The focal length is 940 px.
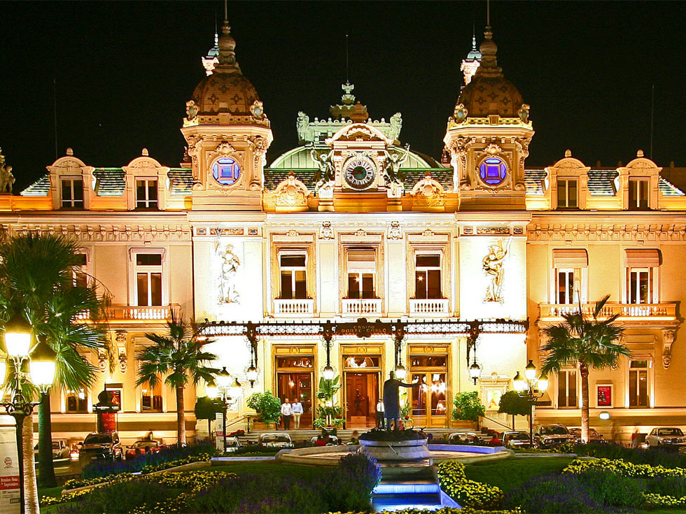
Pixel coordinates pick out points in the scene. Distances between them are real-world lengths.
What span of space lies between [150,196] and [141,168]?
148 centimetres

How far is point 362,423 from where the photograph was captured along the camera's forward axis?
46.3 meters

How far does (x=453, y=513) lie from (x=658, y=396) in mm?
30473

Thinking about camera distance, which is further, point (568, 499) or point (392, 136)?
point (392, 136)

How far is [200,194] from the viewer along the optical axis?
46.1 meters

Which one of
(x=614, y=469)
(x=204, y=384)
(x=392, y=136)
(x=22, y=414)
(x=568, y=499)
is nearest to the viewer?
(x=22, y=414)

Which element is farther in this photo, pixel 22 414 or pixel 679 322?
pixel 679 322

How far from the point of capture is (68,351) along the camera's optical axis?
24958 mm

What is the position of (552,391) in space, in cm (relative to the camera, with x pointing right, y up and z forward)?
(1055, -676, 4755)

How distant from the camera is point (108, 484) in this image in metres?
23.2

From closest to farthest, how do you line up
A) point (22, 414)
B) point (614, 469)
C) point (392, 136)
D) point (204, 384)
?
1. point (22, 414)
2. point (614, 469)
3. point (204, 384)
4. point (392, 136)

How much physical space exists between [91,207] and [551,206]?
2314 cm

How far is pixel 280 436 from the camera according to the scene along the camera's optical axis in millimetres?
39059

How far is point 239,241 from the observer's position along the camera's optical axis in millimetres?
46118

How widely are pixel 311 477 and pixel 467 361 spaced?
74.0ft

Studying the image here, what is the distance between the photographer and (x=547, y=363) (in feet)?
120

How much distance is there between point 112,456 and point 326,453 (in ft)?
36.9

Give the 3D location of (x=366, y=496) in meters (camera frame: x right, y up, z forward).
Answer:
(0.53, -5.47, 21.50)

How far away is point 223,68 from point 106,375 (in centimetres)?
1640

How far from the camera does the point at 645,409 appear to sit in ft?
156

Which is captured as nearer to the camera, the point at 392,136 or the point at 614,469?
the point at 614,469

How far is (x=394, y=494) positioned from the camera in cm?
2308

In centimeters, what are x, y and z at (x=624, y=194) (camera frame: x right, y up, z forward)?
(1427, 320, 4799)
